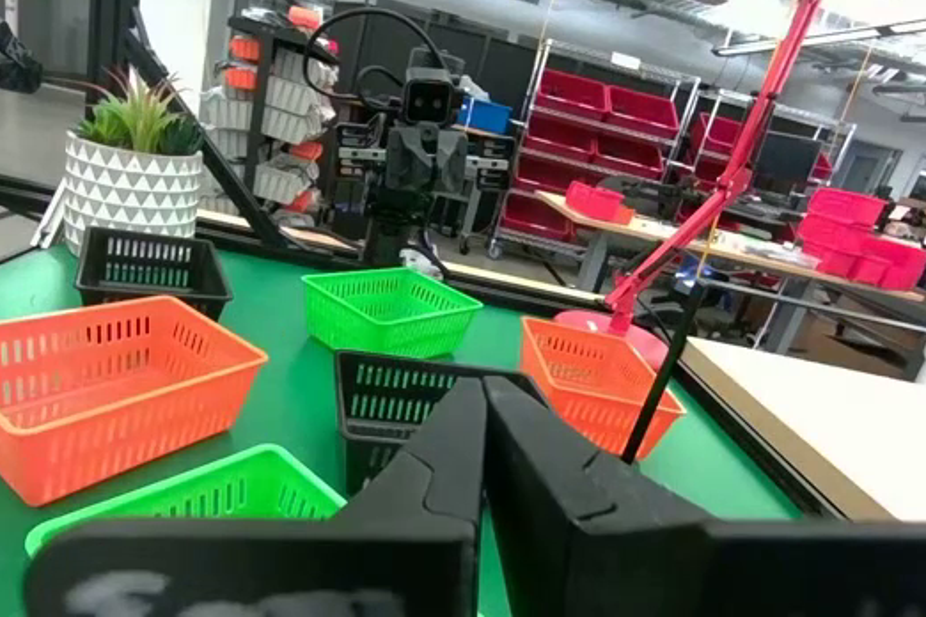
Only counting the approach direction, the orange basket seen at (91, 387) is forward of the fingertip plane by 0.236 m.
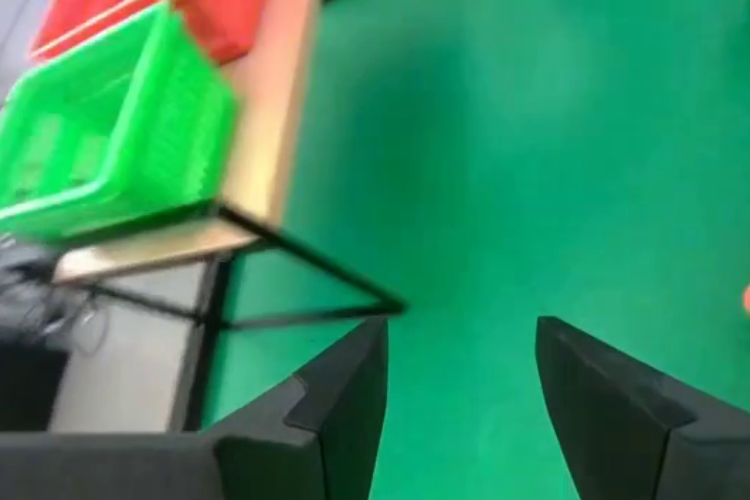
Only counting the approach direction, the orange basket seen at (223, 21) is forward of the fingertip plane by 0.232 m.
